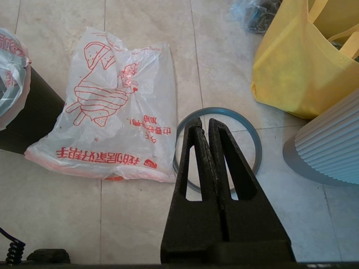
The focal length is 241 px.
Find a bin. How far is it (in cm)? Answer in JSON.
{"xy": [38, 112], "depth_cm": 54.7}
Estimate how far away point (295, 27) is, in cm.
52.6
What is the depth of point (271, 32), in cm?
60.2
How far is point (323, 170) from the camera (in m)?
0.555
